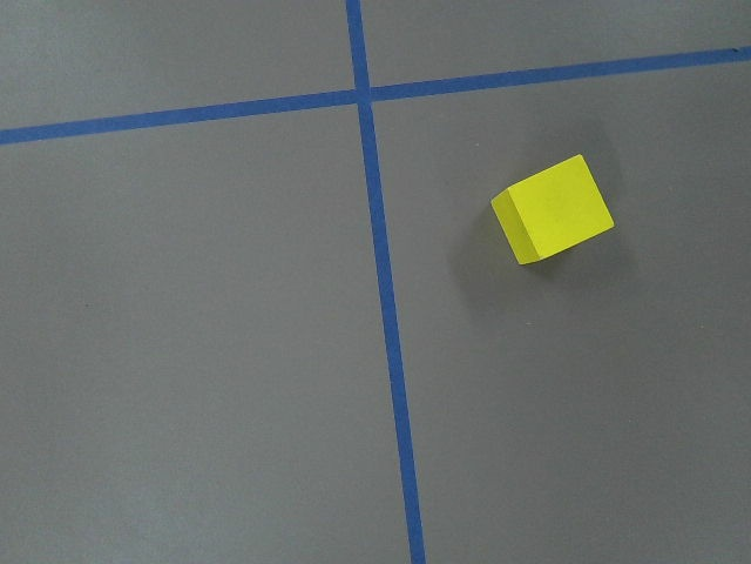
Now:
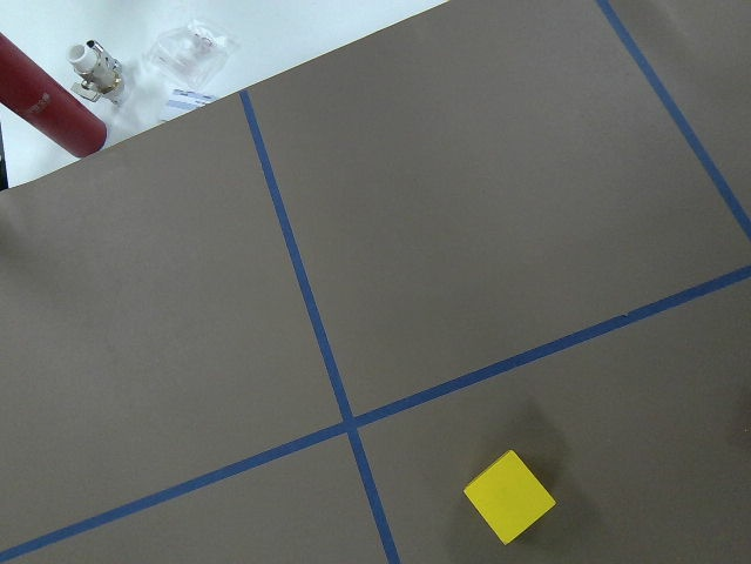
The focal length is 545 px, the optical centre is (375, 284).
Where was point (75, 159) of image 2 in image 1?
out of view
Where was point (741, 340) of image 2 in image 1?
out of view
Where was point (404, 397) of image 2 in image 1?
[441, 77]
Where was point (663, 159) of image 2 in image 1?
out of view
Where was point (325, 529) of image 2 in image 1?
[306, 210]
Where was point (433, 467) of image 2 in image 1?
[457, 168]
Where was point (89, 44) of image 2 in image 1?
out of view
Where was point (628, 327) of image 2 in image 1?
[734, 64]
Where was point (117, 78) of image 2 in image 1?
out of view
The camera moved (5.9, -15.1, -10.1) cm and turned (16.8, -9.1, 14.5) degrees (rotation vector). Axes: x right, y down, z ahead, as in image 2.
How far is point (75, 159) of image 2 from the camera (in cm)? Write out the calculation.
In image 1: out of view, so can't triangulate
Estimated depth ≈ 77.0 cm
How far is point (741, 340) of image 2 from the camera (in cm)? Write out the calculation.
In image 1: out of view, so can't triangulate
Estimated depth ≈ 46.7 cm
